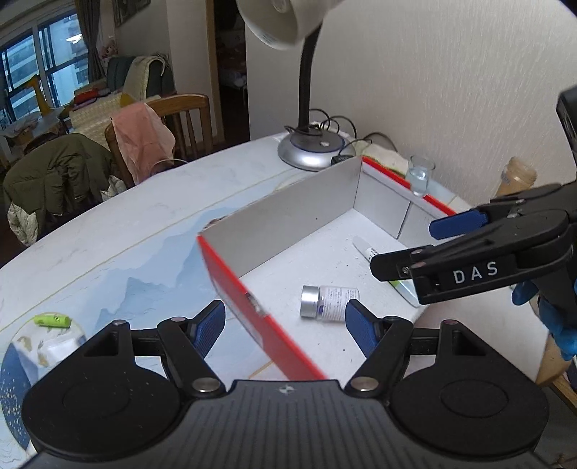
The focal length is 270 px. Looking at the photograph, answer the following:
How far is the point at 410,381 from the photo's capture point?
57 millimetres

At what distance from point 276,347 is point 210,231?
140 millimetres

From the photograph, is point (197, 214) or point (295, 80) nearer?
point (197, 214)

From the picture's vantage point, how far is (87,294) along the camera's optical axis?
1.103 feet

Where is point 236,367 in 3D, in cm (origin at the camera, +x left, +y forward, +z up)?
(5.7, 28.5, -14.6)

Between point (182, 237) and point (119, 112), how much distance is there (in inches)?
30.70

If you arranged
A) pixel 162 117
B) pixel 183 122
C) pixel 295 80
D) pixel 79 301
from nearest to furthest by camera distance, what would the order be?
pixel 79 301
pixel 295 80
pixel 162 117
pixel 183 122

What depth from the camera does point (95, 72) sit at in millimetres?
2880

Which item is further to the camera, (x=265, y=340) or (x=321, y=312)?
(x=321, y=312)

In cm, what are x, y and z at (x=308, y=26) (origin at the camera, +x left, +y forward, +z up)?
(-3.2, 28.5, 29.4)

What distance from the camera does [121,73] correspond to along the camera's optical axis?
212.7cm

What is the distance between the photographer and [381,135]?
68.2cm

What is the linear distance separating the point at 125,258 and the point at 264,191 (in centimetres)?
28.2

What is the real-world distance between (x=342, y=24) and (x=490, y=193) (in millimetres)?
594

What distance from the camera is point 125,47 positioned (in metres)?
2.30

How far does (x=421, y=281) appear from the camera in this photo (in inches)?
4.71

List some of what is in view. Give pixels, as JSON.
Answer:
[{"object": "green clip", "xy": [52, 320]}]

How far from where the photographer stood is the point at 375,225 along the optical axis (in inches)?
17.47
